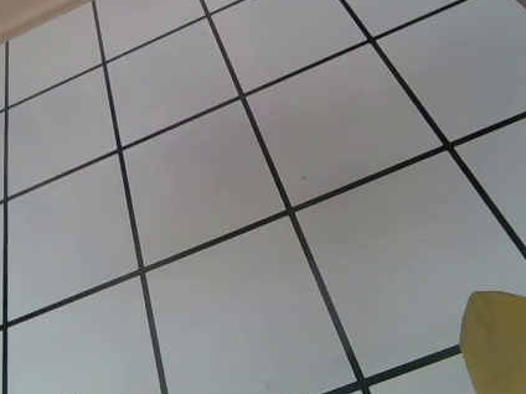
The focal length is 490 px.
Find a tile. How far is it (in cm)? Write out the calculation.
Position in the image: (249, 342)
Endpoints: (162, 358), (320, 299)
Size in pixels = sqrt((320 - 162)^2 + (358 - 299)^2) = 169 px
Physical size ≈ 9.4 cm
Distance = focal length * physical size / size in pixels = 490 * 9.4 / 169 = 27.3 cm
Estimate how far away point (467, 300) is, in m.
0.24
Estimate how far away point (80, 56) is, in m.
0.45
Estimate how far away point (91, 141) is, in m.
0.38
